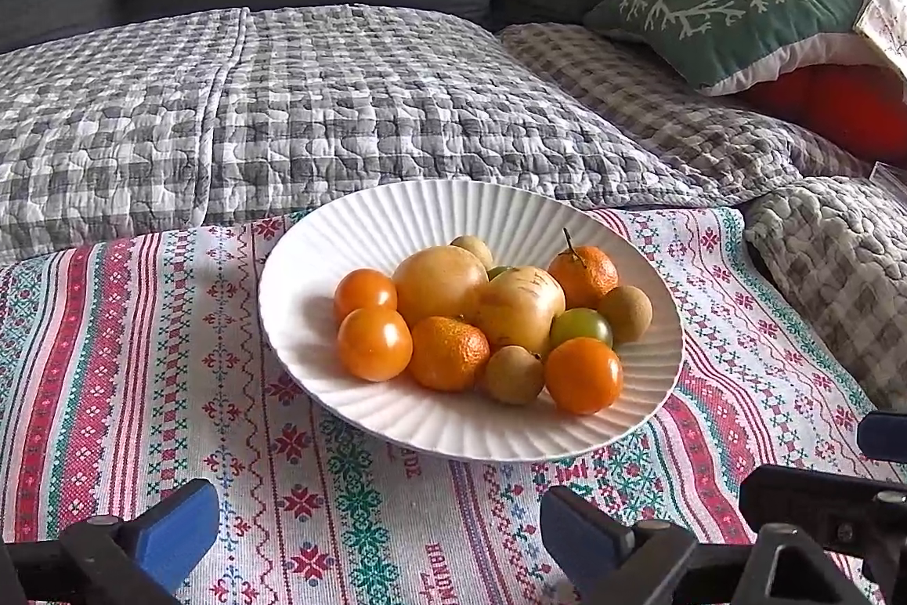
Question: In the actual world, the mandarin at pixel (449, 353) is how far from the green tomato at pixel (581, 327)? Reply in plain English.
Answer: About 6.5cm.

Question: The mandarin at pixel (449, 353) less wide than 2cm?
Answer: no

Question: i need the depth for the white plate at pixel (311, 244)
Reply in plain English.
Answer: 31.6cm.

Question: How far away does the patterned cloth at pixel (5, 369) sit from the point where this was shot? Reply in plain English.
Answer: It's roughly 28.0cm from the lens.

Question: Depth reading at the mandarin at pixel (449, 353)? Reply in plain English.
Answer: Roughly 25.6cm from the viewpoint.

